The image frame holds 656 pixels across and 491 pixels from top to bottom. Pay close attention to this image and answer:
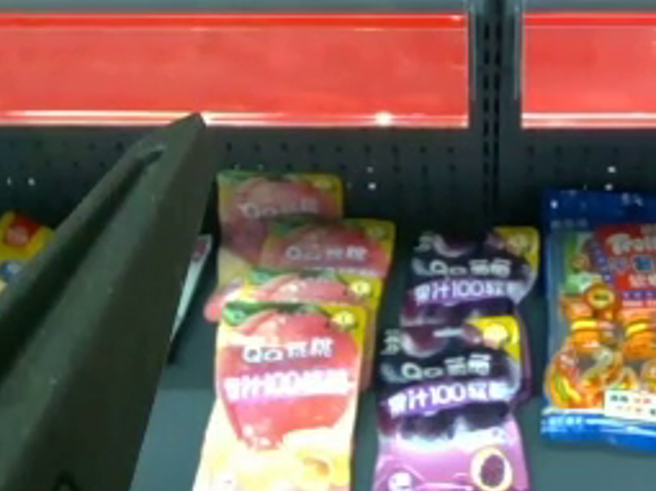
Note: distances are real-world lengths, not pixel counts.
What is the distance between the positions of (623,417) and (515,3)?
0.394 m

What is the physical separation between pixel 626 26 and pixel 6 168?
651mm

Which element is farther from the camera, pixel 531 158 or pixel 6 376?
pixel 531 158

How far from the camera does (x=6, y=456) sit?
0.082m

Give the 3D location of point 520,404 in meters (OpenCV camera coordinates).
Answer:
(0.147, 0.120, 0.618)

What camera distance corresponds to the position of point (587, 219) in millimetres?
680

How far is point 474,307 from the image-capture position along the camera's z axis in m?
0.669

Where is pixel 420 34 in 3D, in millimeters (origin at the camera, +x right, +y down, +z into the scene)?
(32, -71, 279)

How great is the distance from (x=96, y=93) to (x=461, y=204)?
476 millimetres

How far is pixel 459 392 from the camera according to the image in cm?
62.7

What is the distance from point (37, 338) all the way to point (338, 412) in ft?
1.771

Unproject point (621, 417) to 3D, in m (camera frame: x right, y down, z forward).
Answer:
(0.210, 0.124, 0.576)

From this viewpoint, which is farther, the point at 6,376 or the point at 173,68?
the point at 173,68

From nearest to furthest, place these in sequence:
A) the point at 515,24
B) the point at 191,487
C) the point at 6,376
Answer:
the point at 6,376 → the point at 515,24 → the point at 191,487

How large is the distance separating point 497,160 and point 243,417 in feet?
0.961

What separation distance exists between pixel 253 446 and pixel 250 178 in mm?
247

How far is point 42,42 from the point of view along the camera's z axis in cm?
31.2

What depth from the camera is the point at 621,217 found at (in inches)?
26.73

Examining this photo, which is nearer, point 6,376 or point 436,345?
point 6,376

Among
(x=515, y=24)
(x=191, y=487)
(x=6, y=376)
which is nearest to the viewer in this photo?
(x=6, y=376)

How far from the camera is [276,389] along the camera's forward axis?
0.637 meters

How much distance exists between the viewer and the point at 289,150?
73.8 cm

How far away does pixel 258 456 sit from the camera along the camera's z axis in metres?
0.623
